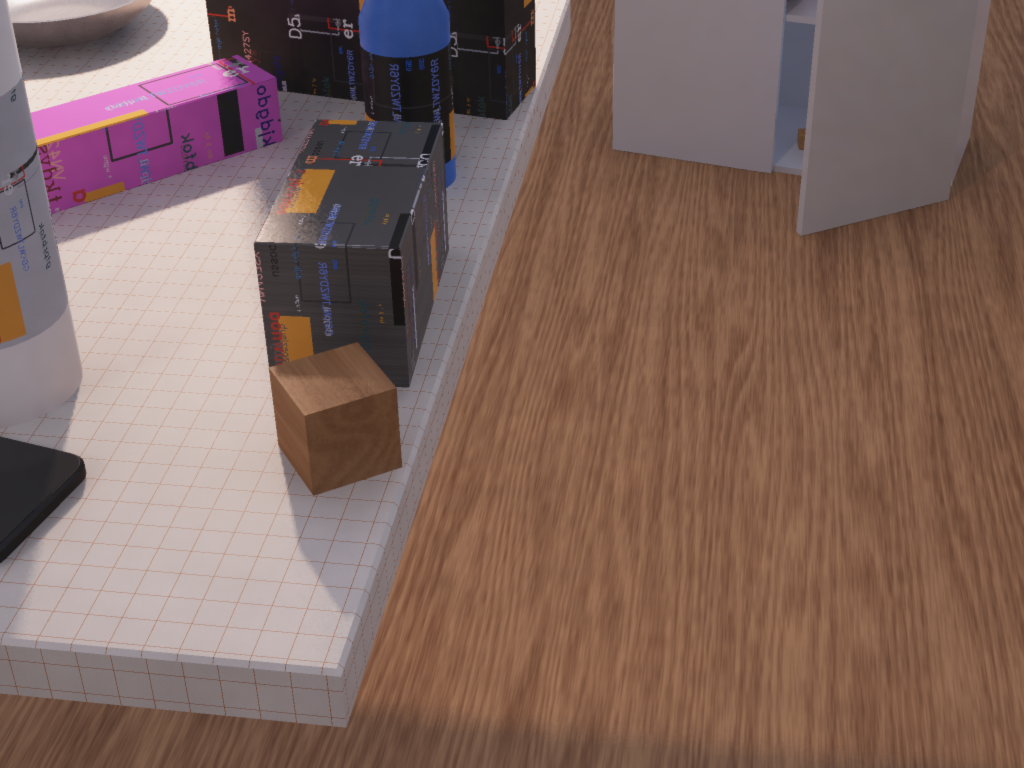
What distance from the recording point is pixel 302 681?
0.576 meters

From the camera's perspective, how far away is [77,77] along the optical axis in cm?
104.2

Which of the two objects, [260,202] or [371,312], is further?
[260,202]

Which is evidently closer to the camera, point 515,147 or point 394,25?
point 394,25

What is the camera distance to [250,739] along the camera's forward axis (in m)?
1.557

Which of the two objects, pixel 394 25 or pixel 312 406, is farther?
pixel 394 25

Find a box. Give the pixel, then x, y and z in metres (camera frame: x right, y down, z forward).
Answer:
(356, 244), at (-0.068, -0.061, 0.687)

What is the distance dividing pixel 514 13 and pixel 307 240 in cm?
31.8

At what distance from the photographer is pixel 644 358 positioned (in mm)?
2122

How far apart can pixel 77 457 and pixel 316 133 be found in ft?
0.697

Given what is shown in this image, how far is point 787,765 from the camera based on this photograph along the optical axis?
151.5 centimetres

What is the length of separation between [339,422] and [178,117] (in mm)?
328

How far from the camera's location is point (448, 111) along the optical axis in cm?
87.5

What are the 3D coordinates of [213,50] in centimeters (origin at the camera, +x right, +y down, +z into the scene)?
(-19.3, -21.6, 101.6)

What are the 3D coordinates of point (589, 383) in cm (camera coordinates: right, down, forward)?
(10.2, -0.1, 207.4)

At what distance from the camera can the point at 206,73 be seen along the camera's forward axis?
3.066 feet

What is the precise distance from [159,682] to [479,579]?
1.171m

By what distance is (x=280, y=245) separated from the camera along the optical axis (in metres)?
0.690
